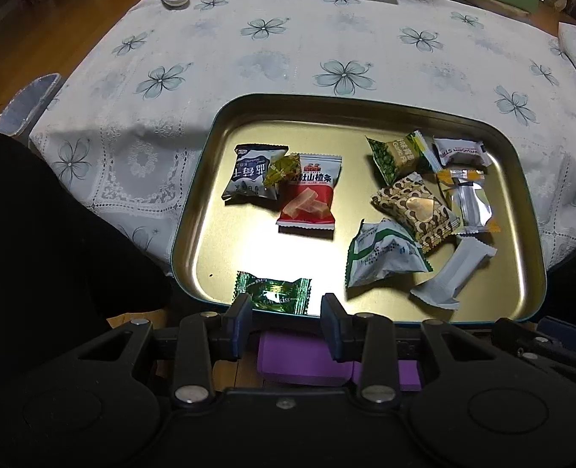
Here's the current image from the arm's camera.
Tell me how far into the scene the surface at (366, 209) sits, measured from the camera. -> The surface at (366, 209) appears at a camera distance of 10.9 in.
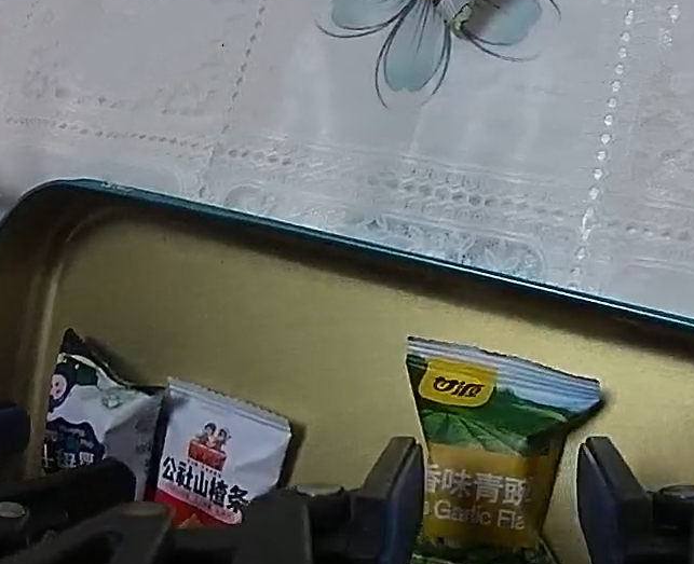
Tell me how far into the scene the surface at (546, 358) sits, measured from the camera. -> The surface at (546, 358) appears at a camera distance of 8.5 in.
